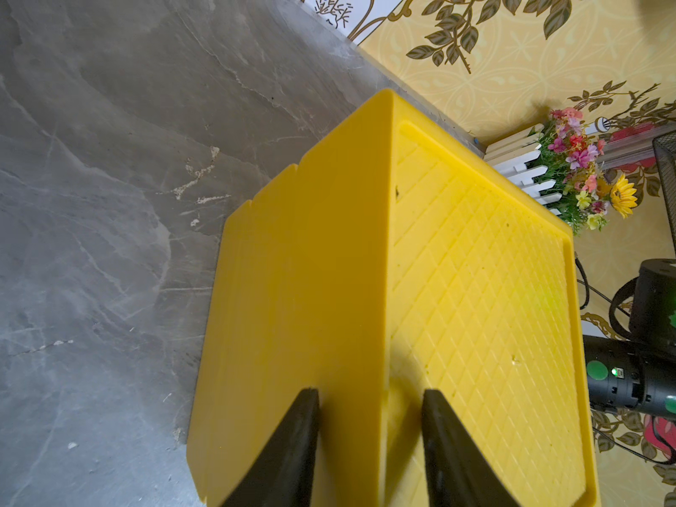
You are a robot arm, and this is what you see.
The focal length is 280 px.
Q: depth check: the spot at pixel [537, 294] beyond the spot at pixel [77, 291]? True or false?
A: false
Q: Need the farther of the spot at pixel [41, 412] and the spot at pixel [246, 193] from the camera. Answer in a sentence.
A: Of the spot at pixel [41, 412] and the spot at pixel [246, 193], the one sitting further away is the spot at pixel [246, 193].
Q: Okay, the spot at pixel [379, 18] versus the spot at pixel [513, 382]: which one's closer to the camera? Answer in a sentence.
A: Looking at the spot at pixel [379, 18] and the spot at pixel [513, 382], what sits nearer the lens is the spot at pixel [513, 382].
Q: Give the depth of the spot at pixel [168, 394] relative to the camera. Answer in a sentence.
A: The depth of the spot at pixel [168, 394] is 9.4 inches.
